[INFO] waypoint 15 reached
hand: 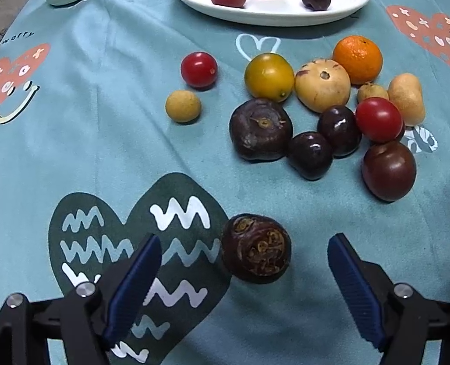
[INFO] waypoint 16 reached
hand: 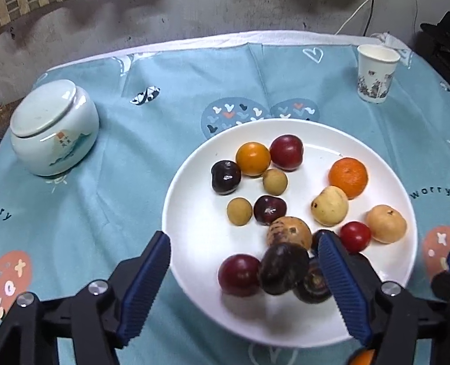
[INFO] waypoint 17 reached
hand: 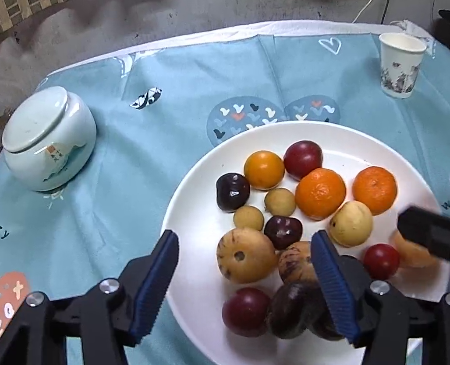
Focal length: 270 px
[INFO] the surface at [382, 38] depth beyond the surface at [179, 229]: 5.3 cm
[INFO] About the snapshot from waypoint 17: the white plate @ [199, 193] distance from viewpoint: 24.8 cm
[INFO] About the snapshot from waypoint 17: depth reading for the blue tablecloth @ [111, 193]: 27.8 cm
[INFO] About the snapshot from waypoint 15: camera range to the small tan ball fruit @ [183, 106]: 18.8 cm
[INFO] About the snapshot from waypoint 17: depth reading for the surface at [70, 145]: 26.6 cm
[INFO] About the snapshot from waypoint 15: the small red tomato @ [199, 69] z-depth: 19.7 cm
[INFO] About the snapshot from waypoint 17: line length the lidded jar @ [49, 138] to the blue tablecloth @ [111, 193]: 9.5 cm
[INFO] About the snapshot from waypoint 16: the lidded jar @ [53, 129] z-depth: 26.8 cm
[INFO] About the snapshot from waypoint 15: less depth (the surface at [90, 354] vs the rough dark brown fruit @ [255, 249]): the surface at [90, 354]
